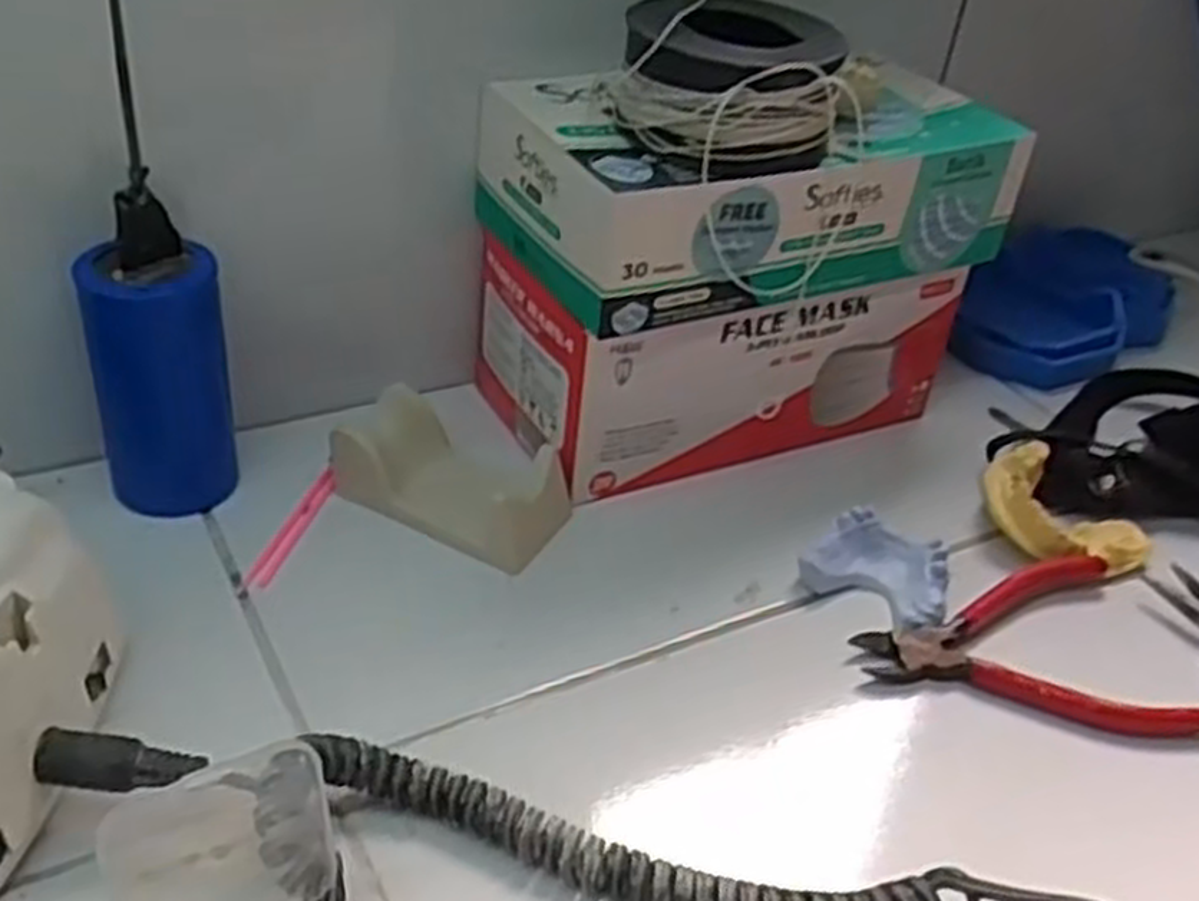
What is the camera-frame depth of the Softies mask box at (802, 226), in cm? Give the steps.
Edge pixels: (476, 209), (1018, 191)
Real span across the line of sight ≈ 23.3 cm
Span in the image = √((1018 − 476)² + (209 − 191)²) = 542 px
Focal length ≈ 1150 px
Distance from the camera = focal length × real span ÷ span in the image = 1150 × 23.3 ÷ 542 = 49.4 cm
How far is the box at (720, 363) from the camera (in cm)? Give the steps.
Edge pixels: (475, 360), (930, 395)
Real span across the line of sight ≈ 21.1 cm
Span in the image = √((930 − 475)² + (395 − 360)²) = 456 px
Distance from the camera = focal length × real span ÷ span in the image = 1150 × 21.1 ÷ 456 = 53.2 cm
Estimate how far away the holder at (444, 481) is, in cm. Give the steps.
Edge pixels: (339, 426), (562, 527)
Real span across the line of sight ≈ 10.1 cm
Span in the image = √((562 − 339)² + (527 − 426)²) = 245 px
Distance from the camera = focal length × real span ÷ span in the image = 1150 × 10.1 ÷ 245 = 47.4 cm
